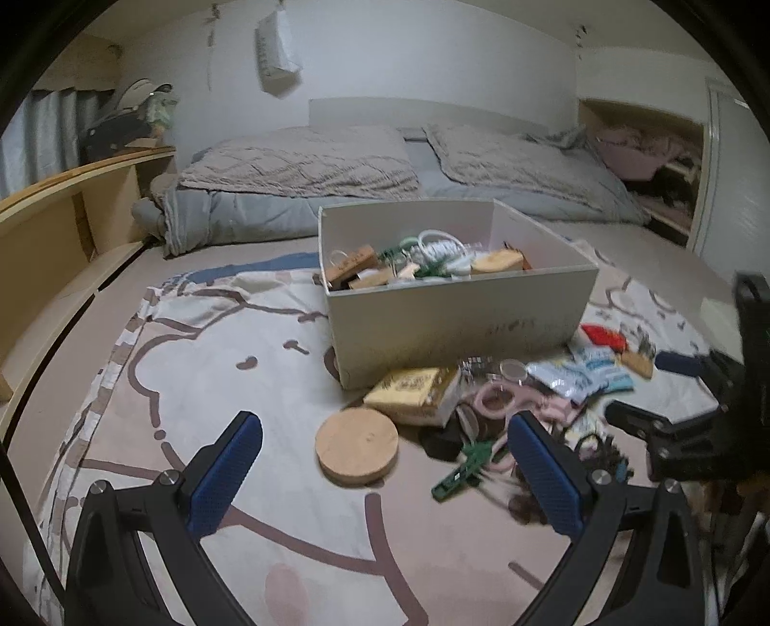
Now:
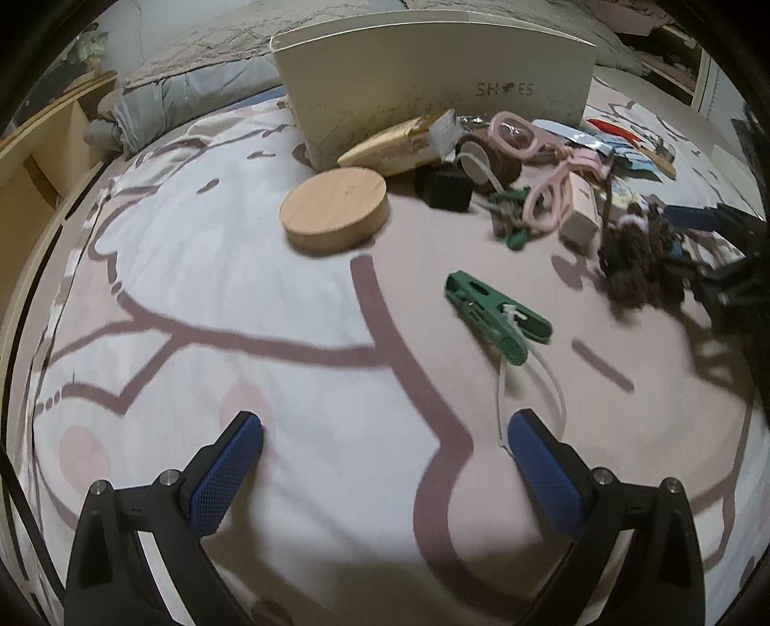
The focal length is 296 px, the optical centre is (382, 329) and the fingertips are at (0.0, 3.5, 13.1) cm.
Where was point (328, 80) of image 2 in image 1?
[369, 327]
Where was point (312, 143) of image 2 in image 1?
[344, 368]
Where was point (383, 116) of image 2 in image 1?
[405, 355]
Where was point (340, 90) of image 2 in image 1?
[376, 336]
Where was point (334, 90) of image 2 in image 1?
[371, 335]
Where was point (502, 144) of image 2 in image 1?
[487, 412]
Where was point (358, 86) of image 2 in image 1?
[391, 334]
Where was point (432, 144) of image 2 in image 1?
[437, 415]
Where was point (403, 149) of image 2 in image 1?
[416, 412]
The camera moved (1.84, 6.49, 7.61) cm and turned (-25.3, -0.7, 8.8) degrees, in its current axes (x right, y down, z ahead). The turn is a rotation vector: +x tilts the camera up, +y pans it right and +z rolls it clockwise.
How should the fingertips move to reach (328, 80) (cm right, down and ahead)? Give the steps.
In image 1: (369, 327)
Lens distortion: too large to triangulate
Depth ≈ 14.7 cm
Right of the camera ≈ -3.7 cm
Down from the camera ≈ -17.1 cm
From the fingertips = (right, down, depth) - fingertips = (-3.7, -17.1, 14.7) - (0.0, 3.5, 13.1) = (-3.7, -20.6, 1.6) cm
Is that point where the fingertips would close? no
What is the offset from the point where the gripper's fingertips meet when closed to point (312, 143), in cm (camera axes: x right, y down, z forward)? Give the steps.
In image 1: (344, 368)
Lens distortion: too large to triangulate
Depth ≈ 19.0 cm
Right of the camera ≈ -5.4 cm
Down from the camera ≈ -14.3 cm
From the fingertips = (right, down, depth) - fingertips = (-5.4, -14.3, 19.0) - (0.0, 3.5, 13.1) = (-5.4, -17.8, 5.9) cm
Is that point where the fingertips would close? no
